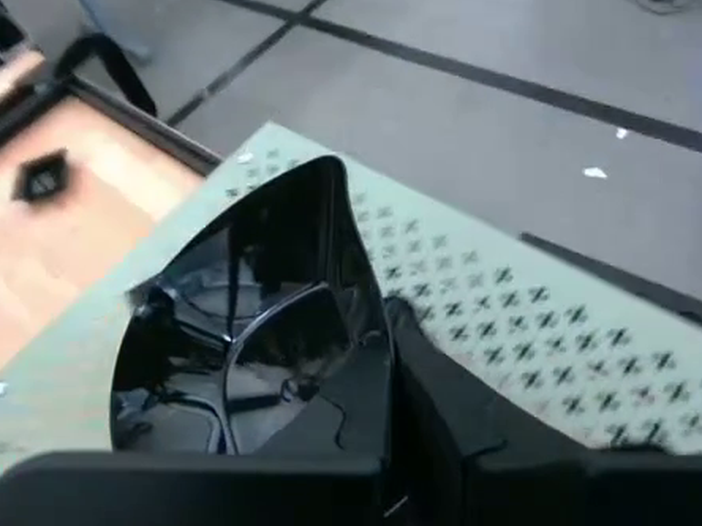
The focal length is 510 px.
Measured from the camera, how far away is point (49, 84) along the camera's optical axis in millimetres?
651

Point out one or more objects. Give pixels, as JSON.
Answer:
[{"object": "glossy black mini plate", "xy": [255, 330]}]

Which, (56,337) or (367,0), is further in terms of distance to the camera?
(367,0)

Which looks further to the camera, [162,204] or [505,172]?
[505,172]

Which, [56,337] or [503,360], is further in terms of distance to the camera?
[56,337]

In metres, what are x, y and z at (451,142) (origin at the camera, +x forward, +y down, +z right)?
(1.629, -0.379, 0.315)

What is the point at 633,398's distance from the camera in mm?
179

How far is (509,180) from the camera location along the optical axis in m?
1.49

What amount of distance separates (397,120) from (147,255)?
1.57 metres

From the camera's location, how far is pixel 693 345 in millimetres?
185

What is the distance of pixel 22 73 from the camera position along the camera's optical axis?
2.271 feet

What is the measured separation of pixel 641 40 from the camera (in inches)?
67.23

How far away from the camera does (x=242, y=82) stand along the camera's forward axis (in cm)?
206.0

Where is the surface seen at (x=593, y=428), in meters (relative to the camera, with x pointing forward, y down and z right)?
(0.177, 0.057, 0.083)

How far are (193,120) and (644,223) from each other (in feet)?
5.19

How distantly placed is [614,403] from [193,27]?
2.65 m

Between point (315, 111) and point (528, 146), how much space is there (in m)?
0.76

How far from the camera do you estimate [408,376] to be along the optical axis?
8.6 centimetres
